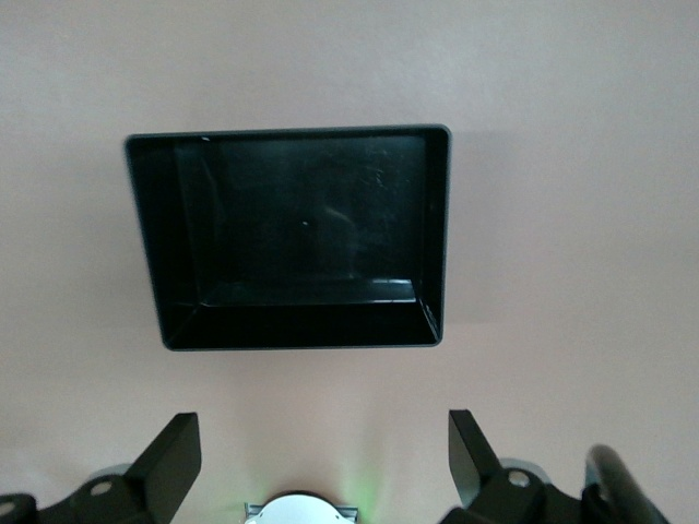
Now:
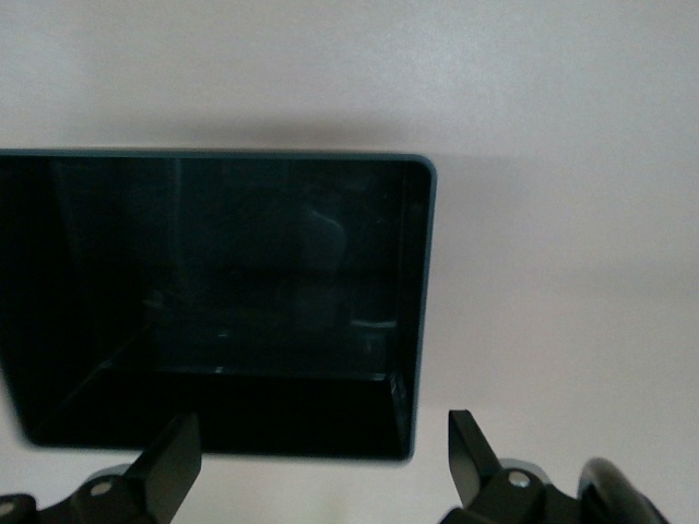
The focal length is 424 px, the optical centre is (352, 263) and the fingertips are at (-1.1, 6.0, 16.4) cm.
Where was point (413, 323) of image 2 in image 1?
[438, 251]
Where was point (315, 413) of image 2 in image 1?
[366, 322]
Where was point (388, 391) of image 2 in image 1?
[418, 307]
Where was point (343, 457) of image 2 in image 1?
[391, 345]
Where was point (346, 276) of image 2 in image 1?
[384, 223]
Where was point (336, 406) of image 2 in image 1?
[381, 318]
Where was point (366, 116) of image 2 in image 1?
[397, 104]
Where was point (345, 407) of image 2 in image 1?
[388, 318]
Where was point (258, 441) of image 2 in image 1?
[329, 339]
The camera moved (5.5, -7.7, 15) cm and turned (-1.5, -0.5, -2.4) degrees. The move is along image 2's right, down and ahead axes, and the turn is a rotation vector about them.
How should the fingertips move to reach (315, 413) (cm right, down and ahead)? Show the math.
Match in image 1: (366, 322)
Lens distortion: small
Without the rotation = (366, 322) rotated by (1.5, 0.5, 2.4) degrees = (367, 311)
Shift in y = 311 - 413 = -102 px
Pixels from centre = 311 - 263 = 48 px
Depth = (focal length * move down - pixels from centre * move ahead) / shift = (424 * (-7.7) - 48 * 15) / (-102) = (-3264.8 - 720) / (-102) = -3984.8 / (-102) = 39.1 cm
Right of the camera = (x - centre x) * depth / focal length = (315 - 352) * 39.1 / 424 = -3.4 cm
Down from the camera = (y - centre y) * depth / focal length = (413 - 263) * 39.1 / 424 = 13.8 cm
Offset = (right, down, depth) - fingertips = (-3.4, 13.8, 39.1) - (-1.1, 6.0, 16.4) = (-2.3, 7.8, 22.7) cm
Between the fingers? no
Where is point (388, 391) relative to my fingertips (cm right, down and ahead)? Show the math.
Match in image 1: (418, 307)
Lens distortion: small
Without the rotation = (418, 307) rotated by (1.5, 0.5, 2.4) degrees = (420, 299)
Shift in y = 299 - 391 = -92 px
Pixels from centre = 299 - 263 = 36 px
Depth = (focal length * move down - pixels from centre * move ahead) / shift = (424 * (-7.7) - 36 * 15) / (-92) = (-3264.8 - 540) / (-92) = -3804.8 / (-92) = 41.4 cm
Right of the camera = (x - centre x) * depth / focal length = (388 - 352) * 41.4 / 424 = 3.5 cm
Down from the camera = (y - centre y) * depth / focal length = (391 - 263) * 41.4 / 424 = 12.5 cm
Offset = (right, down, depth) - fingertips = (3.5, 12.5, 41.4) - (-1.1, 6.0, 16.4) = (4.6, 6.5, 25.0) cm
Between the fingers? no
